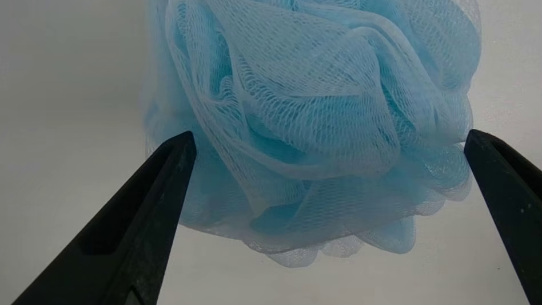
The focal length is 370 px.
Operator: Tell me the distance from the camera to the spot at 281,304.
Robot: 0.252 meters
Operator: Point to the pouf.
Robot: 313,99
